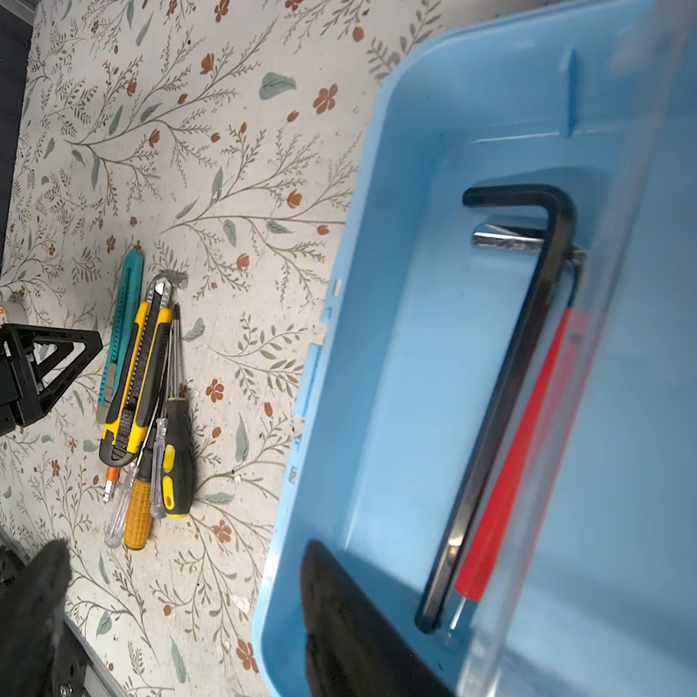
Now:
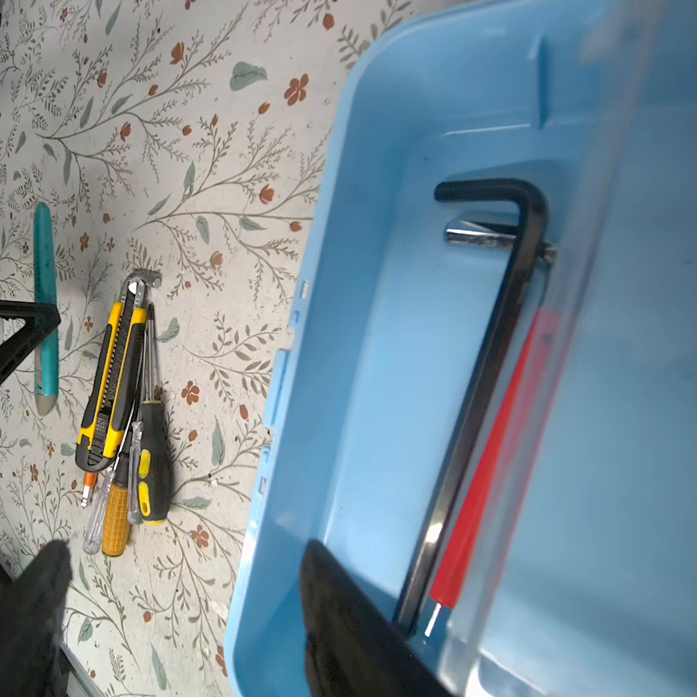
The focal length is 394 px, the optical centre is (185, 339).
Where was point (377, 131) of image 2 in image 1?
[409, 137]
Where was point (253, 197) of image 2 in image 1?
[280, 202]
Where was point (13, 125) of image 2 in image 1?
[42, 132]
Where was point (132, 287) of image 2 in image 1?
[158, 288]
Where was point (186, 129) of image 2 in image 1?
[215, 136]
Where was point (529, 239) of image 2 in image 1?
[557, 243]
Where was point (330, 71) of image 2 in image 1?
[359, 81]
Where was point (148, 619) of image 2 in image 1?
[168, 612]
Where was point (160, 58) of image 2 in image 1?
[190, 68]
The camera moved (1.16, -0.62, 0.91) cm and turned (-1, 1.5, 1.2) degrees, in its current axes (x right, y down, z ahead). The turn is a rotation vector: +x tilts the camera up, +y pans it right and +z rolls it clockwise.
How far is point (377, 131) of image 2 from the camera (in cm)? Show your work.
Same point in image 1: (409, 137)
Lens distortion: small, but non-square pixels can throw off triangulation
Depth by eye: about 16.8 cm
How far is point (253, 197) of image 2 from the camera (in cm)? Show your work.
Same point in image 1: (280, 202)
Lens distortion: small, but non-square pixels can throw off triangulation
Depth by eye: about 26.6 cm
